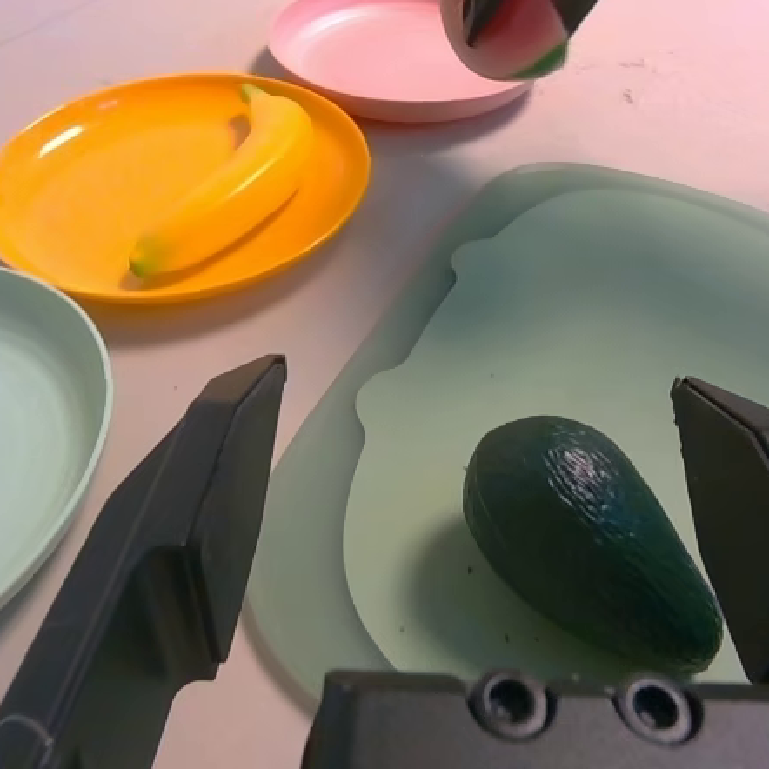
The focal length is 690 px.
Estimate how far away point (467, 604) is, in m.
0.213
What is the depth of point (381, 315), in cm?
30.3
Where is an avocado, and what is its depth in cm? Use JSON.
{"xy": [564, 515], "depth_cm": 17.8}
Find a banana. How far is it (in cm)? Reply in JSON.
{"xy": [254, 185], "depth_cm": 32.9}
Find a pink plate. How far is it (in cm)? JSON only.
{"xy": [366, 42], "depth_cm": 47.7}
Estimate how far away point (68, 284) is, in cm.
29.4
